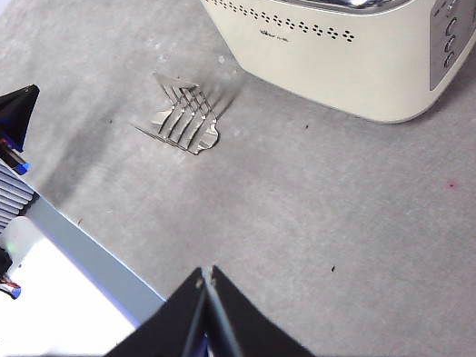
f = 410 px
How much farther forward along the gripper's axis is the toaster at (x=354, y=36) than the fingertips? In the pointing direction, the distance still to close between the jaws and the toaster at (x=354, y=36) is 22.6 cm.
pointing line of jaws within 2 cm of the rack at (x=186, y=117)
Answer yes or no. no
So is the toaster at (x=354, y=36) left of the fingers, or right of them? Relative to the gripper, the toaster at (x=354, y=36) is on the right.
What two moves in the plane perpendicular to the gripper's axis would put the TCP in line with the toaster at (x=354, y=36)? In the gripper frame, pointing the fingers straight at the toaster at (x=354, y=36) calls for a shift of 11.0 cm to the right and 7.4 cm up.
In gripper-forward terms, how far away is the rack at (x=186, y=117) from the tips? Along where the gripper points, the separation between its tips and the rack at (x=186, y=117) is 44.3 cm.
